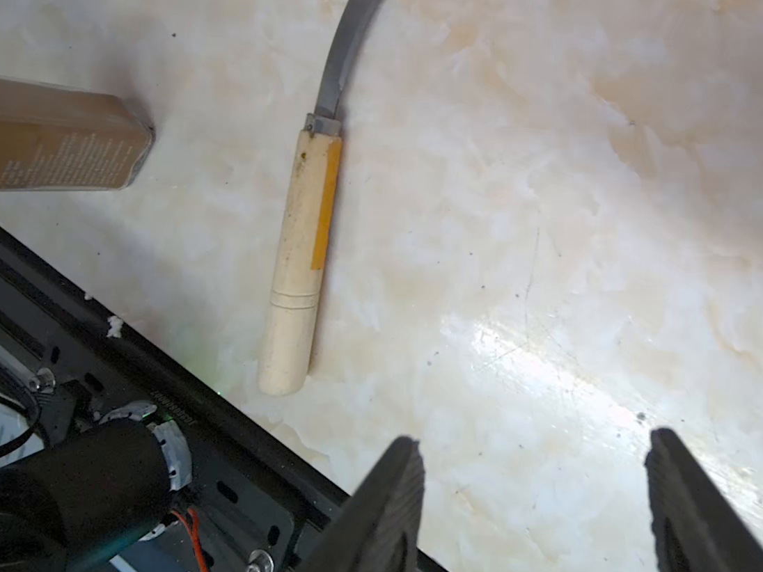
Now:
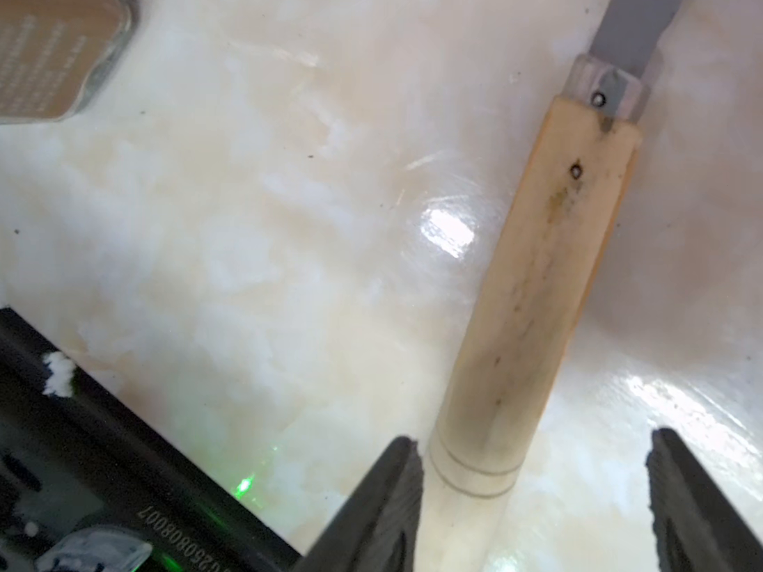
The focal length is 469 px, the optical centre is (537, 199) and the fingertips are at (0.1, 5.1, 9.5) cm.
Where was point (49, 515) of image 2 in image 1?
[106, 404]
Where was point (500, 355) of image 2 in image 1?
[285, 237]
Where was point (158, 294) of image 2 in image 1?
[162, 270]
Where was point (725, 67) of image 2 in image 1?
[372, 107]
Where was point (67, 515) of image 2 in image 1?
[115, 401]
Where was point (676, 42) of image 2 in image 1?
[355, 102]
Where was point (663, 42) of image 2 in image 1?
[347, 102]
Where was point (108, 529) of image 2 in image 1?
[135, 402]
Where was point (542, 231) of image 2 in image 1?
[296, 181]
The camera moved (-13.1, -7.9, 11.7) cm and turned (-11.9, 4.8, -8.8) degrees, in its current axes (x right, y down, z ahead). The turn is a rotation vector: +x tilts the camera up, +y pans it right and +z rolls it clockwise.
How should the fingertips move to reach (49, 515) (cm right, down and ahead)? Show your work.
Match in image 1: (106, 404)
Lens distortion: small
With the camera's turn undone = (106, 404) rotated by (11.9, -4.8, 8.8) degrees = (34, 237)
Parallax in y = 237 - 515 = -278 px
Pixels from centre = 237 - 199 = 38 px
Depth = (focal length · move down - pixels from centre · move ahead) / parallax = (469 · (-7.9) - 38 · 11.7) / (-278) = (-3705.1 - 444.6) / (-278) = -4149.7 / (-278) = 14.9 cm
Right of the camera ≈ -15.5 cm
Down from the camera ≈ 9.4 cm
From the fingertips = (right, down, depth) - fingertips = (-15.5, 9.4, 14.9) - (0.1, 5.1, 9.5) = (-15.6, 4.3, 5.4) cm
Would closing now pinch that exact spot? no
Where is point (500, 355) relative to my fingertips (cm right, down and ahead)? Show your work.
Match in image 1: (285, 237)
Lens distortion: small
With the camera's turn undone = (285, 237) rotated by (11.9, -4.8, 8.8) degrees = (233, 94)
Parallax in x = 233 - 500 = -267 px
Pixels from centre = 233 - 537 = -304 px
Depth = (focal length · move right - pixels from centre · move ahead) / parallax = (469 · (-13.1) - (-304) · 11.7) / (-267) = (-6143.9 - (-3556.8)) / (-267) = -2587.1 / (-267) = 9.7 cm
Right of the camera ≈ -0.7 cm
Down from the camera ≈ 3.0 cm
From the fingertips = (right, down, depth) - fingertips = (-0.7, 3.0, 9.7) - (0.1, 5.1, 9.5) = (-0.8, -2.1, 0.2) cm
Would closing now pinch that exact spot? maybe
